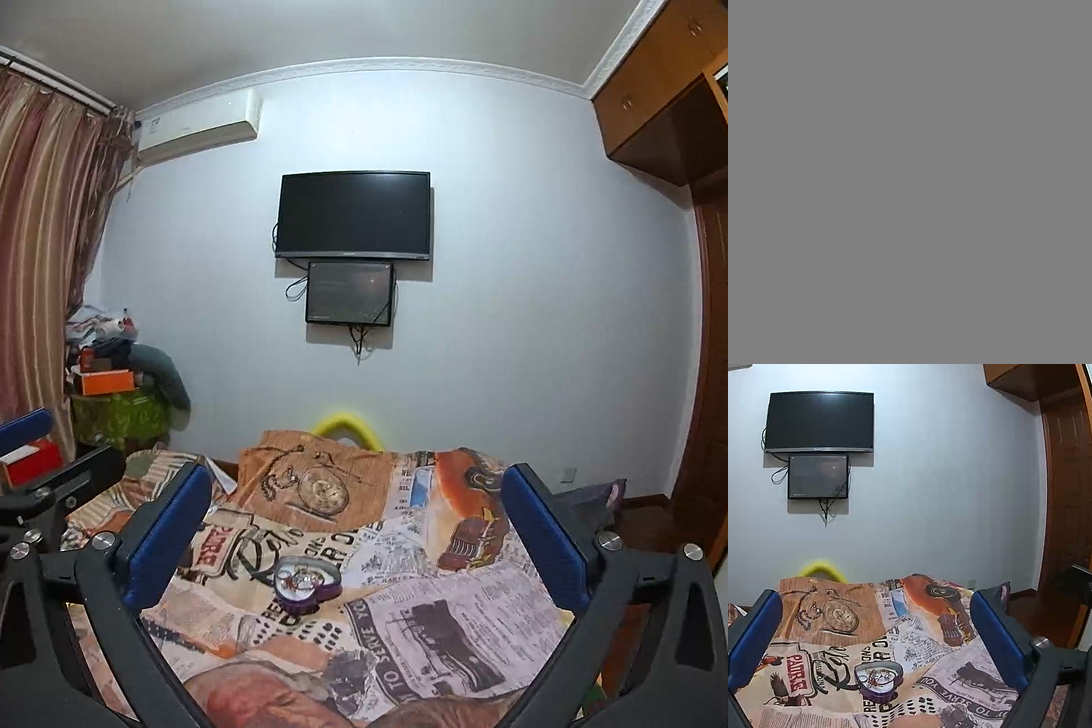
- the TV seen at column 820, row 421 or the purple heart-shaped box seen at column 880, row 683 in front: purple heart-shaped box
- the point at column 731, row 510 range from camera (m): 1.3
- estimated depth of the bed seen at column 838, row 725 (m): 0.3
